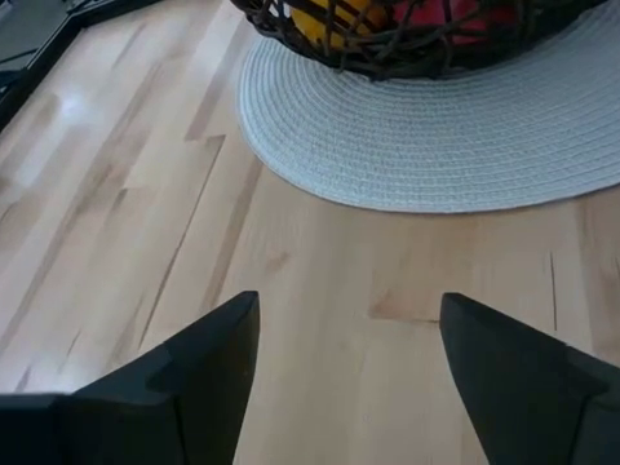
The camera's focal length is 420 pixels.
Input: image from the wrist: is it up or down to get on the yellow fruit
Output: Up.
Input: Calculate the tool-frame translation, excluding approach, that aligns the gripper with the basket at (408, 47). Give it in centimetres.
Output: Right: 4.2 centimeters / up: 7.5 centimeters.
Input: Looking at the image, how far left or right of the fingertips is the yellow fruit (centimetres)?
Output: Left: 1.2 centimeters.
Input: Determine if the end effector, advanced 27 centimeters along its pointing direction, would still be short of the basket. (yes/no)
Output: No.
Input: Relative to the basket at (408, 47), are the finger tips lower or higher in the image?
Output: Lower.
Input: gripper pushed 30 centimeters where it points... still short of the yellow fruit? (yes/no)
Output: No.
